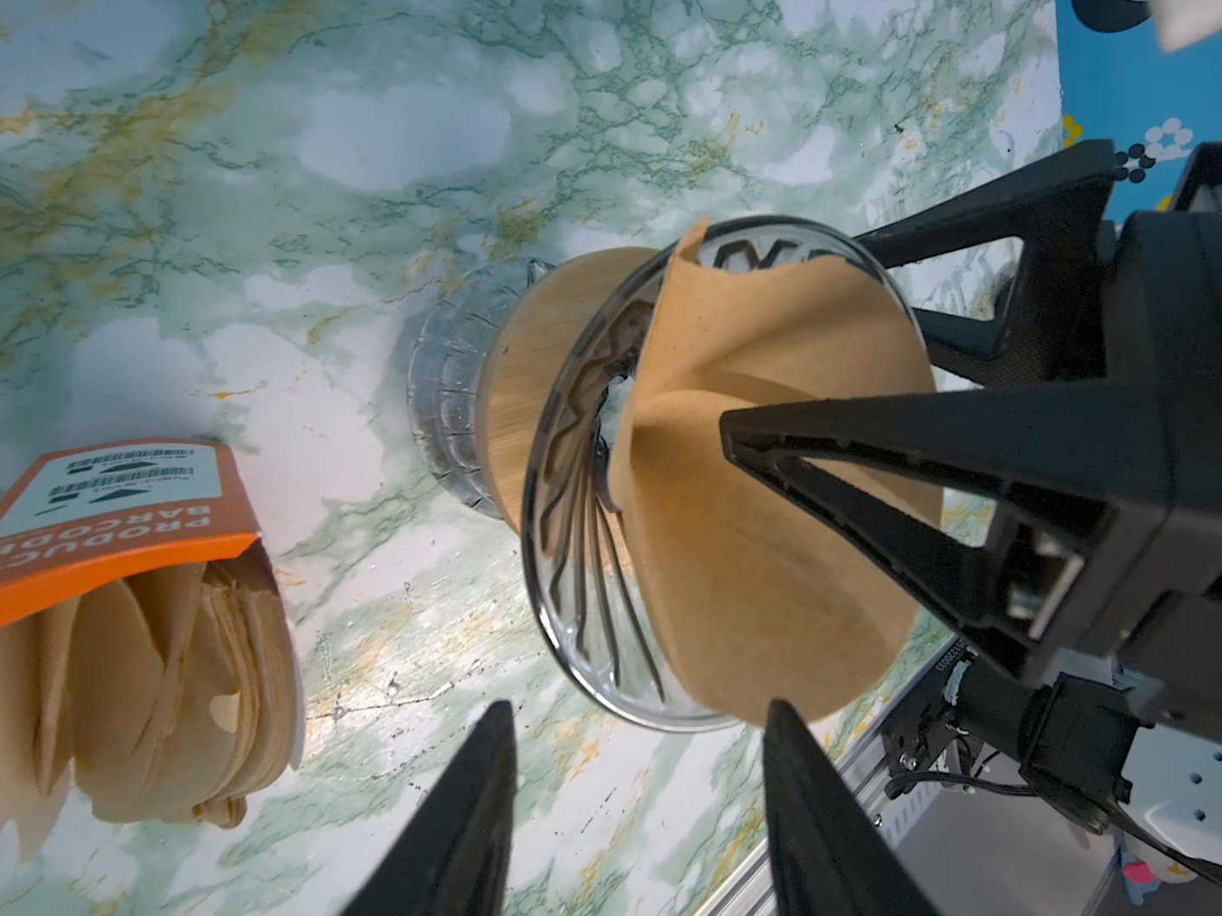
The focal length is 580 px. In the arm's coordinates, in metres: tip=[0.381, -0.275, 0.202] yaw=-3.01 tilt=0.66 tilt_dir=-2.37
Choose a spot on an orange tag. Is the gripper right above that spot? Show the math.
Orange tag: pixel (115, 510)
Going straight down, the gripper lands at: (560, 658)
Offset right in the image ≈ -0.079 m
Offset up in the image ≈ 0.022 m
Image right, in the arm's axes = (cos(yaw), sin(yaw)) = (cos(-3.01), sin(-3.01)) = (-0.991, -0.131)
Image up, in the arm's axes = (-sin(yaw), cos(yaw)) = (0.131, -0.991)
Move = offset right × image right + offset up × image up = -0.079 × (-0.991, -0.131) + 0.022 × (0.131, -0.991) = (0.081, -0.011) m
New position = tip + move = (0.381, -0.275) + (0.081, -0.011) = (0.462, -0.286) m
Length of the move = √(0.081² + (-0.011)²) = 0.082 m
Lined up (within 0.02 m)? 0.082 ≥ 0.02, so no
